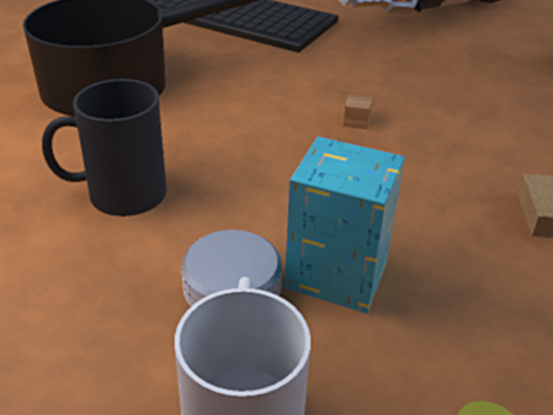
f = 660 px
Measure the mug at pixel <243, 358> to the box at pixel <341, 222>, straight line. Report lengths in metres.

0.128 m

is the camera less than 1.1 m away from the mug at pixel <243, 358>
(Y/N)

Y

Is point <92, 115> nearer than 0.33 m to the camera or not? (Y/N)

N

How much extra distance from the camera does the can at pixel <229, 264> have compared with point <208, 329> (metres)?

0.085 m

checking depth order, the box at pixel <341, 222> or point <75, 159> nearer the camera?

the box at pixel <341, 222>

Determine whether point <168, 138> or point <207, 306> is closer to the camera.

point <207, 306>

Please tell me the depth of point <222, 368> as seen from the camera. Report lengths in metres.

0.502 m

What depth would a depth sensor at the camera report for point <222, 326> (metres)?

0.473 m

